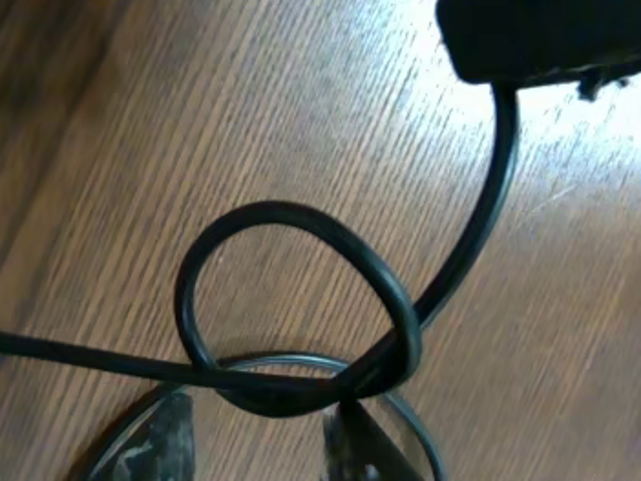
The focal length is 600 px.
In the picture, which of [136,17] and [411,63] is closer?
[136,17]

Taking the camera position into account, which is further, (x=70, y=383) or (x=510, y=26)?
(x=70, y=383)

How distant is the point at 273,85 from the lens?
143mm

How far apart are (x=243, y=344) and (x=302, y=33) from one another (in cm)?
7.9

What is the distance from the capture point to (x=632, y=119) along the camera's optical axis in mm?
196

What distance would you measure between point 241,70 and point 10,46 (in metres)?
0.051

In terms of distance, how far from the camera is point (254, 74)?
141 millimetres

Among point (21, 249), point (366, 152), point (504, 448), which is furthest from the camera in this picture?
point (504, 448)

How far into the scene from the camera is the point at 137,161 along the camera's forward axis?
0.133 m

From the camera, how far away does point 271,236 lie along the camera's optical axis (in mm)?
150

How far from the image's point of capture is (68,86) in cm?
12.4

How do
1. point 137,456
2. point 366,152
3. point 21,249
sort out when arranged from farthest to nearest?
point 366,152 → point 21,249 → point 137,456

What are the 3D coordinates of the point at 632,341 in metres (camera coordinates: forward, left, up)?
(0.215, -0.108, -0.035)

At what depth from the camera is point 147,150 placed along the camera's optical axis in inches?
5.25

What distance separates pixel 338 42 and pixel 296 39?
0.037ft

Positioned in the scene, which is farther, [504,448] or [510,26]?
[504,448]

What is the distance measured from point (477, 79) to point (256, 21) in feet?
0.228

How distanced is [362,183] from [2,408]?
103 mm

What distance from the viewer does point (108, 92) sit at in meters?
0.127

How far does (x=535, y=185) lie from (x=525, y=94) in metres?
0.028

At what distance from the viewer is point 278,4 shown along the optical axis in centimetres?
14.0

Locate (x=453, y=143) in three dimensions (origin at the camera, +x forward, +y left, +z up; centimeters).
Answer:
(16.8, -3.7, 2.7)

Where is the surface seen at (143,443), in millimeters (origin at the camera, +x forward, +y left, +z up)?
(74, 23, -26)
